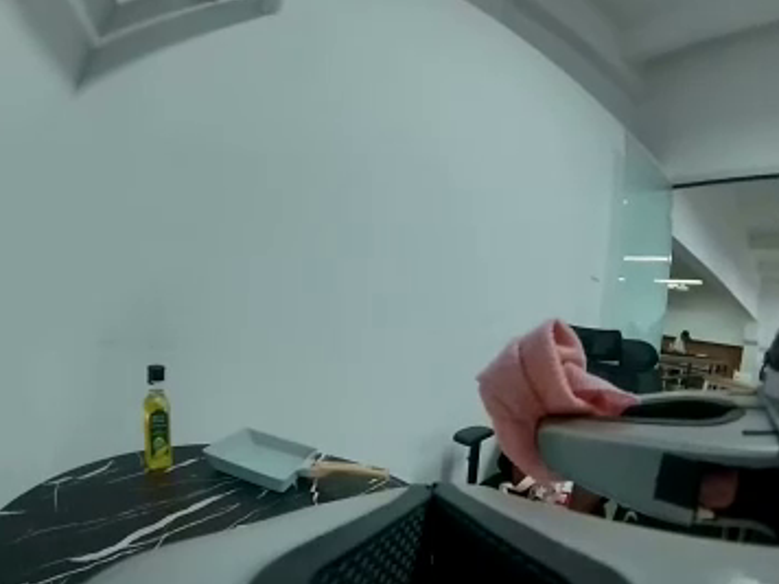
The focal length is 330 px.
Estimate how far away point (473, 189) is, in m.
1.252
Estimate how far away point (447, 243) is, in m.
1.212
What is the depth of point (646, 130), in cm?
219.3
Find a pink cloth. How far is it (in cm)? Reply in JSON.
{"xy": [537, 381], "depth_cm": 14.7}
